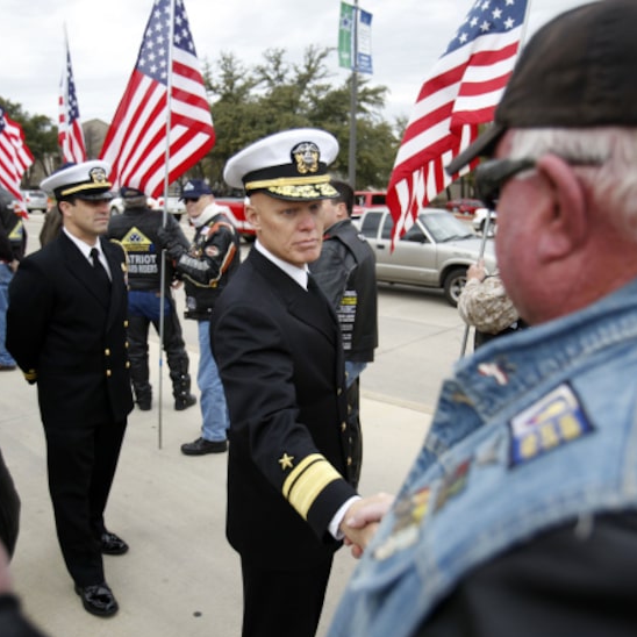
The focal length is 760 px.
the camouflage sleeve at (487, 305) width across (centimeters):
18
measured depth of the camouflage sleeve at (487, 305) (centimeters):
260
